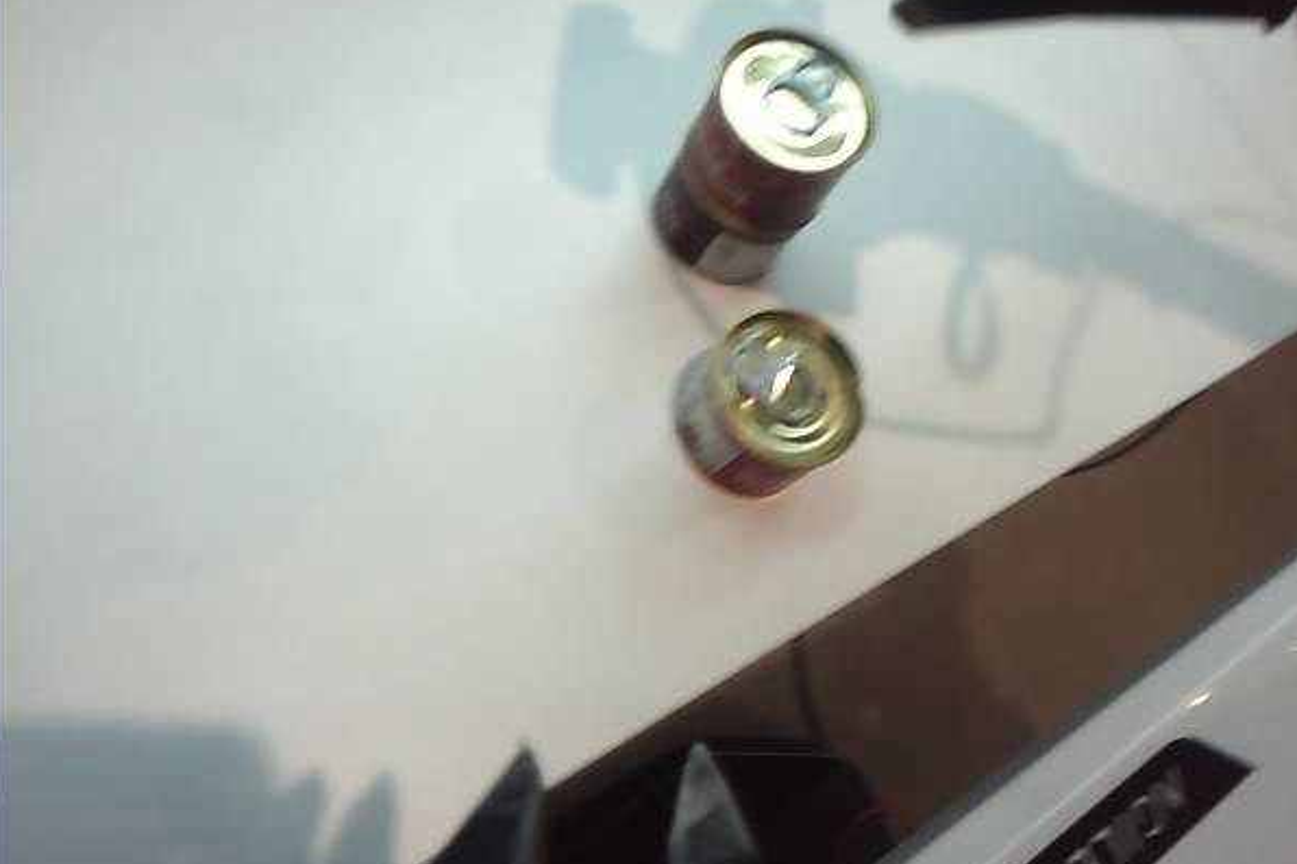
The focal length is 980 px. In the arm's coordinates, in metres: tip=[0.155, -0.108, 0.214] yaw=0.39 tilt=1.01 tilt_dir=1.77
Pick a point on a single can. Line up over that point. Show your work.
Single can: pixel (773, 401)
Spot straight below the gripper: (447, 857)
Offset right in the image ≈ 0.078 m
Offset up in the image ≈ 0.130 m
Image right, in the arm's axes = (cos(yaw), sin(yaw)) = (cos(0.39), sin(0.39)) = (0.925, 0.380)
Image up, in the arm's axes = (-sin(yaw), cos(yaw)) = (-0.380, 0.925)
Move = offset right × image right + offset up × image up = 0.078 × (0.925, 0.380) + 0.130 × (-0.380, 0.925) = (0.023, 0.150) m
New position = tip + move = (0.155, -0.108) + (0.023, 0.150) = (0.178, 0.042) m
Distance to move = √(0.023² + 0.150²) = 0.152 m
Lined up before moving (within 0.02 m)? 0.152 ≥ 0.02, so no
